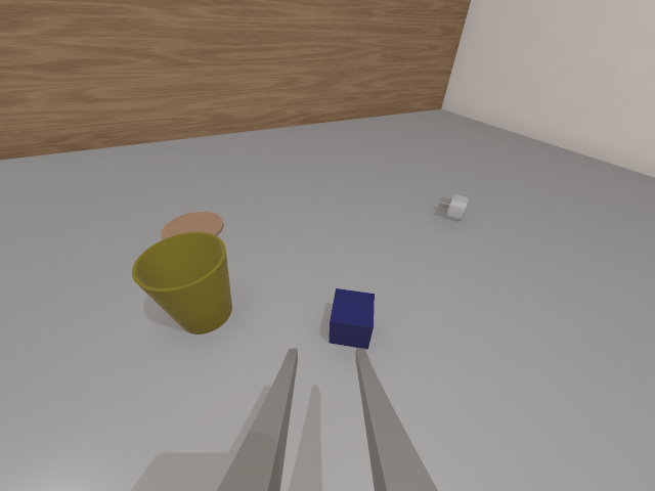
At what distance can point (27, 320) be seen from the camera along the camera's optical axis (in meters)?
0.292

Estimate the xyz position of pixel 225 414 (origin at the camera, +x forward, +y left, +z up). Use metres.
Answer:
(0.226, 0.088, -0.147)

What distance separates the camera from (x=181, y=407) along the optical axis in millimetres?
229

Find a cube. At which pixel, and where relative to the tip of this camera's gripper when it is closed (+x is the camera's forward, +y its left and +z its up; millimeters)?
(352, 318), offset (96, -25, -6)

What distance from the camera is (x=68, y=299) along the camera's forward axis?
0.315 m

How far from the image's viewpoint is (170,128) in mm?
723

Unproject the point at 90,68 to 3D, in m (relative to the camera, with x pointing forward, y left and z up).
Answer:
(0.592, 0.538, 0.403)

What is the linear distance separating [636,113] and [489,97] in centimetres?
38.5

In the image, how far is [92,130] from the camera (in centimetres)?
65.7

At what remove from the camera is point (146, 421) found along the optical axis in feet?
0.724

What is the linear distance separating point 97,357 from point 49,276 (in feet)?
0.565

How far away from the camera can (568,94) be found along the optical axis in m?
0.708

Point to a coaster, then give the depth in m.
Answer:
(193, 224), 0.429 m

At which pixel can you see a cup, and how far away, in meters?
(183, 267), 0.291 meters

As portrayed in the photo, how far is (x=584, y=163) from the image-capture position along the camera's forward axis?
2.191 ft

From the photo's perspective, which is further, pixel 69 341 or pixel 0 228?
pixel 0 228

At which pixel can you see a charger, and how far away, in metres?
(454, 207), 0.440 metres

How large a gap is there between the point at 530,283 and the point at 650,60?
669mm

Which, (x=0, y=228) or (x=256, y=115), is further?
(x=256, y=115)

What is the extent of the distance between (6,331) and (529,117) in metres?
1.205
